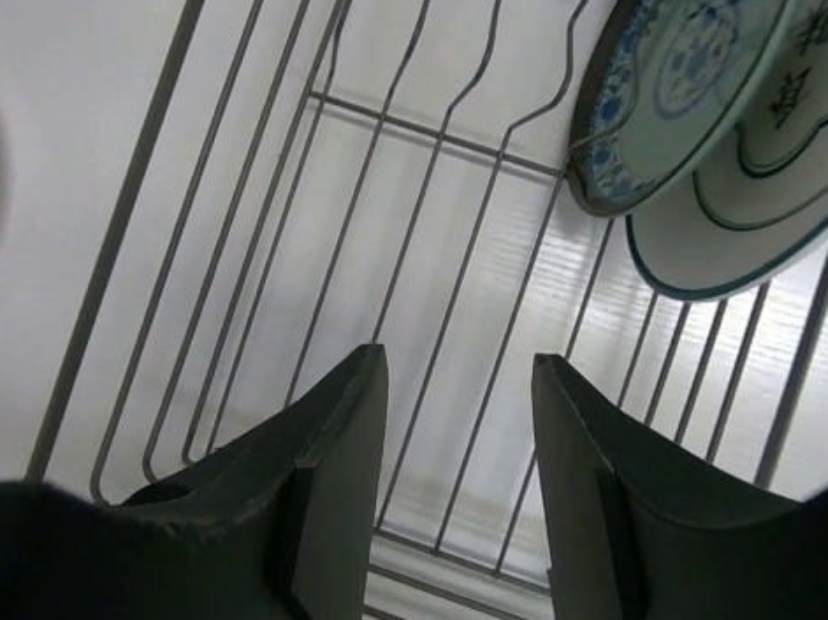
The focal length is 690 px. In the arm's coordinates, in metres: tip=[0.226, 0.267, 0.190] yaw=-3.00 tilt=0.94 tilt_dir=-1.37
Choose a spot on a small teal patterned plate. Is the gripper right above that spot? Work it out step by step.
Small teal patterned plate: at (693, 36)
Going straight down, the gripper lands at: (490, 345)
Error right in the image: about 0.088 m
Error up in the image: about 0.129 m
Image right, in the arm's axes = (cos(yaw), sin(yaw)) = (cos(-3.00), sin(-3.00)) = (-0.990, -0.141)
Image up, in the arm's axes = (-sin(yaw), cos(yaw)) = (0.141, -0.990)
Move = error right * image right + error up * image up = 0.088 * (-0.990, -0.141) + 0.129 * (0.141, -0.990) = (-0.069, -0.140) m
Goal = tip + move = (0.226, 0.267) + (-0.069, -0.140) = (0.157, 0.127) m
Distance to move = sqrt((-0.069)^2 + (-0.140)^2) = 0.156 m
Lined up (within 0.02 m)? 0.156 >= 0.02, so no
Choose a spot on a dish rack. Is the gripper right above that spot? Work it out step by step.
Dish rack: at (373, 199)
Going straight down, the gripper lands at: (490, 345)
Error right in the image: about -0.059 m
Error up in the image: about 0.074 m
Image right, in the arm's axes = (cos(yaw), sin(yaw)) = (cos(-3.00), sin(-3.00)) = (-0.990, -0.141)
Image up, in the arm's axes = (-sin(yaw), cos(yaw)) = (0.141, -0.990)
Move = error right * image right + error up * image up = -0.059 * (-0.990, -0.141) + 0.074 * (0.141, -0.990) = (0.069, -0.065) m
Goal = tip + move = (0.226, 0.267) + (0.069, -0.065) = (0.295, 0.202) m
Distance to move = sqrt(0.069^2 + (-0.065)^2) = 0.095 m
Lined up (within 0.02 m)? 0.095 >= 0.02, so no
